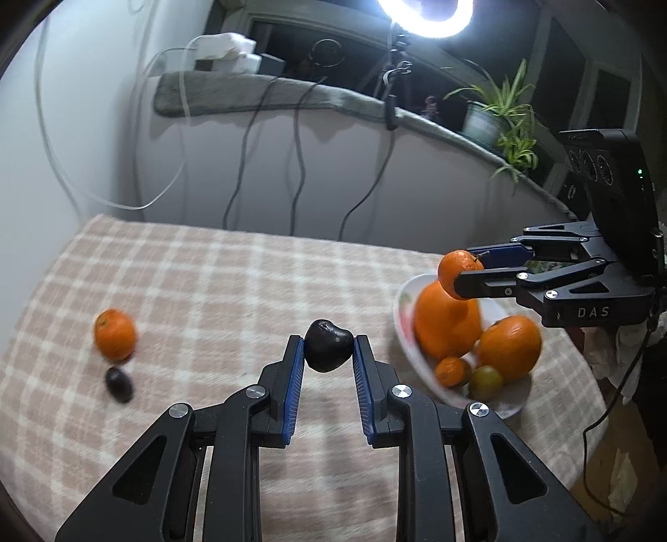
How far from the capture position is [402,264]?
0.343 m

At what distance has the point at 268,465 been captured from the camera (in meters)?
0.126

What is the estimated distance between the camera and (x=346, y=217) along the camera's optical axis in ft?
1.732

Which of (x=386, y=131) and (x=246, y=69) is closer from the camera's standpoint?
(x=246, y=69)

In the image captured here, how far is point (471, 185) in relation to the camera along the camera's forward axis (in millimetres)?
506

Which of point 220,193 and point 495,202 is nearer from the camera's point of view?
point 220,193

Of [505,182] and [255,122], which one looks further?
[505,182]

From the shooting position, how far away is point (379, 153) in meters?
0.439

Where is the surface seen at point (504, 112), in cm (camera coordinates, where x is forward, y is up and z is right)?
(40.6, 39.2, 41.9)

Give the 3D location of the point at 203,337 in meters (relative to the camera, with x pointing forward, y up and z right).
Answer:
(0.186, -0.049, -0.101)

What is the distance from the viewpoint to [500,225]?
60.5cm

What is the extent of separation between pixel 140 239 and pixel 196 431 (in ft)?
0.894

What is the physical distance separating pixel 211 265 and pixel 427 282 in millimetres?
233

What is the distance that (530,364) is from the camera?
170 mm

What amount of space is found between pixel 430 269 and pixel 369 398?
1.016 ft

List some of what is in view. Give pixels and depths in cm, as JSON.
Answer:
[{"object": "checked tabletop", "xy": [217, 283], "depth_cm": 23.0}, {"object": "small dark fruit", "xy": [328, 345], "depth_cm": 11.5}, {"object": "loose mandarin", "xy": [115, 340], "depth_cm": 13.3}]

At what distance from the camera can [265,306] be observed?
0.745 ft

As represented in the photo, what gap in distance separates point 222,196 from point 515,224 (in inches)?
30.93
